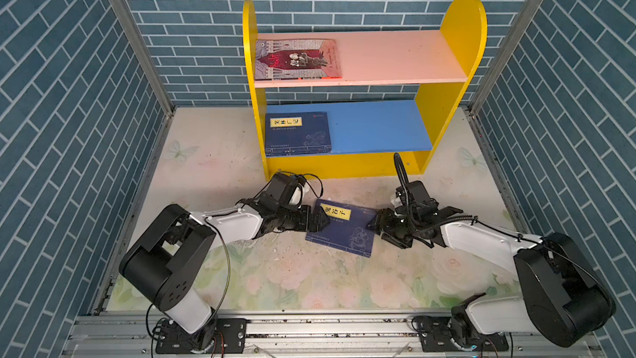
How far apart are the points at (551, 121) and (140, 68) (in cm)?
128.1
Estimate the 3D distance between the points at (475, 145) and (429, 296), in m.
0.571
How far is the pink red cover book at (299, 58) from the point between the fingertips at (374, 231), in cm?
51.7
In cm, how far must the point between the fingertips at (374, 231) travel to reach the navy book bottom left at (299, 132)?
35.3
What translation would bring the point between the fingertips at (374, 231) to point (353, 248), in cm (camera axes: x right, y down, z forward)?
-6.1, 4.3, -1.8
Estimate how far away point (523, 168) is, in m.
1.007
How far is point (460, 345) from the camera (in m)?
0.721
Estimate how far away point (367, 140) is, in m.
0.949
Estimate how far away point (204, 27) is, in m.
1.029
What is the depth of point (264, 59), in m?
0.756
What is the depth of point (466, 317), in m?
0.653
